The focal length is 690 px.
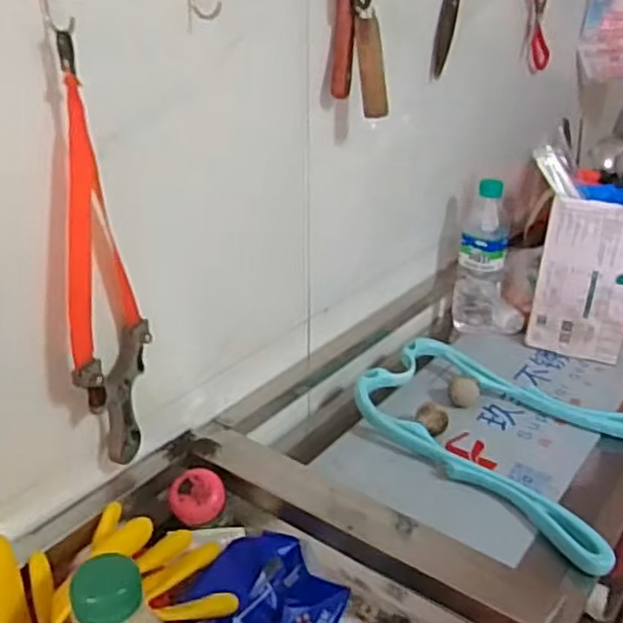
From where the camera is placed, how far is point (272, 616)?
53.1 centimetres

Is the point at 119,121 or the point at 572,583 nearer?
the point at 119,121

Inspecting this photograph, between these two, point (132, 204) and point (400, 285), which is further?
point (400, 285)

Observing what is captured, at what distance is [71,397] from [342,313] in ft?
1.23

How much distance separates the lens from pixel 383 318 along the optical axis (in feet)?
2.91

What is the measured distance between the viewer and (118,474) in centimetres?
59.1

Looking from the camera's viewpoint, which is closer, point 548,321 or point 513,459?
point 513,459

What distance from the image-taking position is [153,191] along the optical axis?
0.56 m

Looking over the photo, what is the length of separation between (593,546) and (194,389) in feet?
1.27

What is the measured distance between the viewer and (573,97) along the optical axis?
1198mm

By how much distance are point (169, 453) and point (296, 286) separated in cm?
22.0

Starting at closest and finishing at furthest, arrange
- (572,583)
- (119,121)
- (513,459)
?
1. (119,121)
2. (572,583)
3. (513,459)

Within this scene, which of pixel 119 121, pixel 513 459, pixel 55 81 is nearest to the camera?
pixel 55 81

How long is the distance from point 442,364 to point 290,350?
0.828 feet

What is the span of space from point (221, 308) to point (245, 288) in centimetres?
3.3

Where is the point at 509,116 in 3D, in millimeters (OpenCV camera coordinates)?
(301, -295, 1042)

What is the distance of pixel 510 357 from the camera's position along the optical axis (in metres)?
0.93

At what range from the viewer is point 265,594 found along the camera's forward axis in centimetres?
53.6

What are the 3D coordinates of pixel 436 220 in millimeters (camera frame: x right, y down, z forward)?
(173, -126, 956)

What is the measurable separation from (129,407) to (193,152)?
215 millimetres

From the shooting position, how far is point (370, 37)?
64.9 centimetres

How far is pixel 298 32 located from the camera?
24.57 inches

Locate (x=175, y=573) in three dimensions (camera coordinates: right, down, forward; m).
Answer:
(-0.102, 0.198, 0.520)
